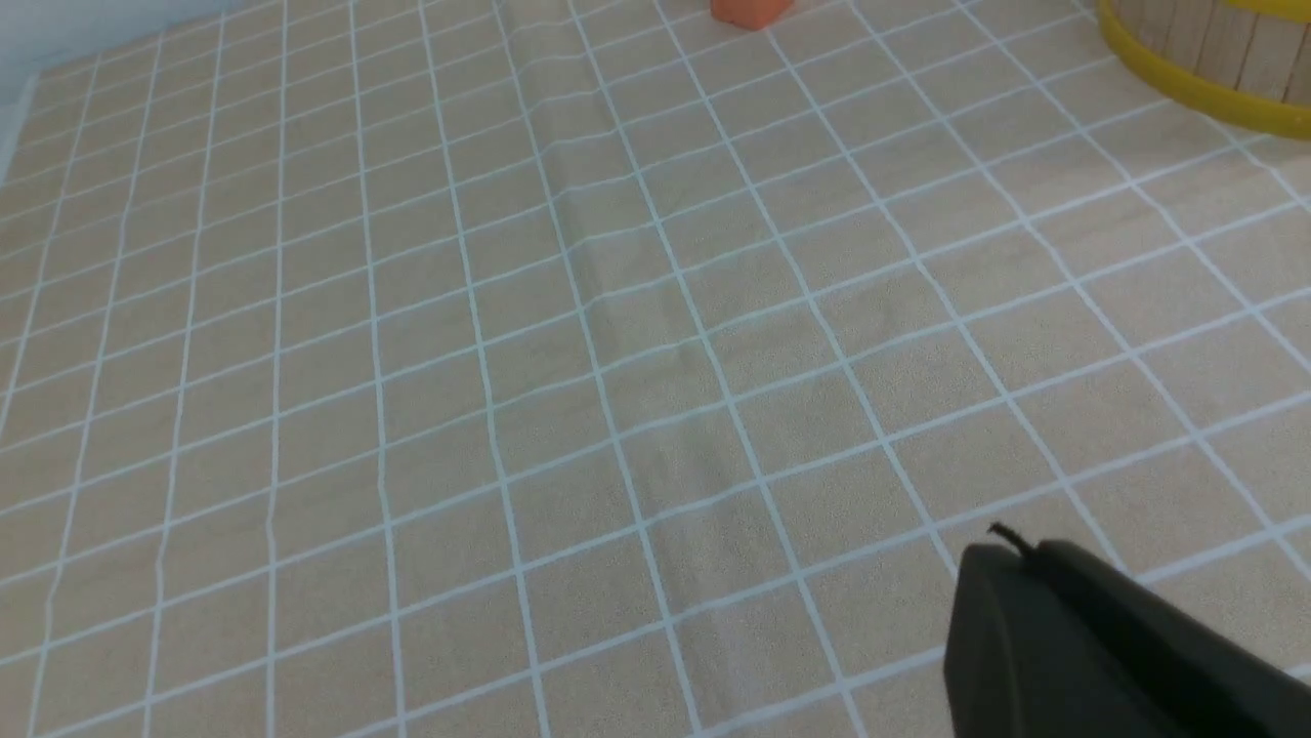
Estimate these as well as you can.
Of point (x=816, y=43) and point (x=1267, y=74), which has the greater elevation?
point (x=1267, y=74)

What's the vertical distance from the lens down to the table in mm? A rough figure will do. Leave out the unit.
292

